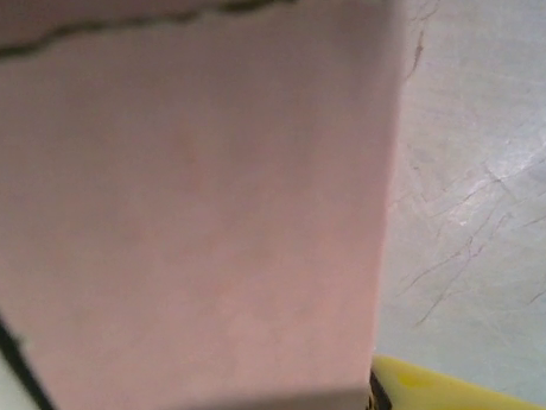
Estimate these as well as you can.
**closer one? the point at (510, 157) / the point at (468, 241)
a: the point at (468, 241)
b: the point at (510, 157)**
b: the point at (510, 157)

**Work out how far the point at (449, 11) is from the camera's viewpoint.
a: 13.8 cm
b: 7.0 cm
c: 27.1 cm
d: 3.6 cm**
a: 13.8 cm

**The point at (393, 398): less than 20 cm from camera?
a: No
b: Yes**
b: Yes

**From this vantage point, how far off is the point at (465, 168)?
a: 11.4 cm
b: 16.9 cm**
b: 16.9 cm

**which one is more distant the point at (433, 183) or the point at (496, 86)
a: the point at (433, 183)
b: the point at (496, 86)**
a: the point at (433, 183)

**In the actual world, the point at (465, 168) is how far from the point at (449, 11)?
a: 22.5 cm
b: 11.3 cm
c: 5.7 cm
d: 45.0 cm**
c: 5.7 cm

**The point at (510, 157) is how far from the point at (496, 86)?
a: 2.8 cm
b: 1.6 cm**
a: 2.8 cm

